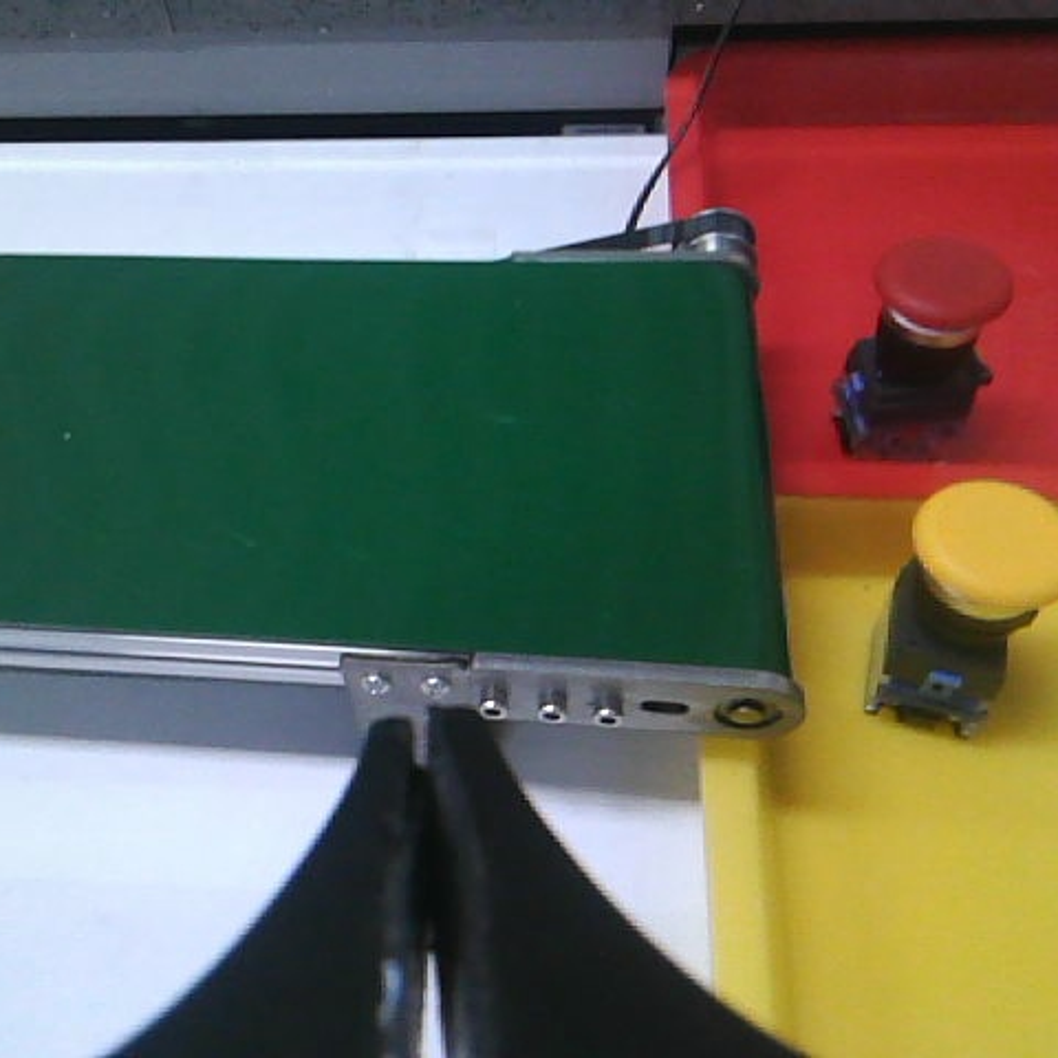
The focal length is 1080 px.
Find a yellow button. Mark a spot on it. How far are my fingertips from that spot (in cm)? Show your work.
Where the fingertips would meet: at (444, 801), depth ≈ 11.7 cm
Yellow button: at (999, 552), depth ≈ 26.7 cm
Ahead = object depth − fingertip depth = 26.7 − 11.7 = 15.0 cm
Right of the fingertips ≈ 13.9 cm
Down from the fingertips ≈ -2.0 cm
Distance = √(ahead² + right² + down²) = √(15.0² + 13.9² + (-2.0)²) = 20.5 cm
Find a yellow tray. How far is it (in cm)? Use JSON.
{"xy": [920, 887], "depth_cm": 29.5}
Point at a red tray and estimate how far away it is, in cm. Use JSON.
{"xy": [856, 148], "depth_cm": 48.5}
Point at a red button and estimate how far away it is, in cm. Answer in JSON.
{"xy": [944, 285], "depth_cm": 32.3}
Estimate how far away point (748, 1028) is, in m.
0.062
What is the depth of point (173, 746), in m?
0.344
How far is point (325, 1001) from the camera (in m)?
0.066
